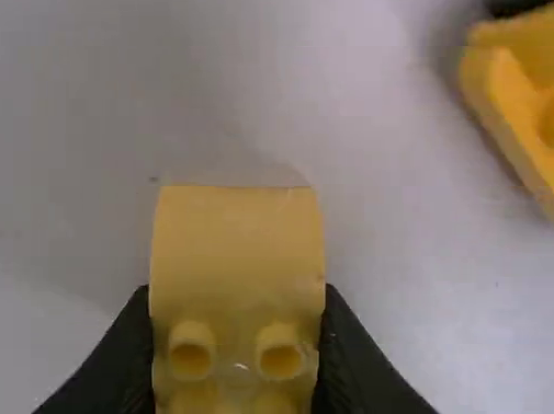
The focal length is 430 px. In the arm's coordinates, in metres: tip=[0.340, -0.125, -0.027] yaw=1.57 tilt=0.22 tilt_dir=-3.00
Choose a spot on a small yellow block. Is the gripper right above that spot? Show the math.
Small yellow block: at (237, 239)
Spot straight below the gripper: (235, 310)
Error right in the picture ≈ 0.001 m
Error up in the picture ≈ 0.024 m
Picture right, in the arm's axes = (cos(yaw), sin(yaw)) = (cos(1.57), sin(1.57)) = (0.001, 1.000)
Picture up, in the arm's axes = (-sin(yaw), cos(yaw)) = (-1.000, 0.001)
Move = error right · picture right + error up · picture up = 0.001 · (0.001, 1.000) + 0.024 · (-1.000, 0.001) = (-0.024, 0.001) m
Goal = tip + move = (0.340, -0.125) + (-0.024, 0.001) = (0.316, -0.124) m
Length of the move = √((-0.024)² + 0.001²) = 0.024 m
Lined up (within 0.02 m)? 0.024 ≥ 0.02, so no
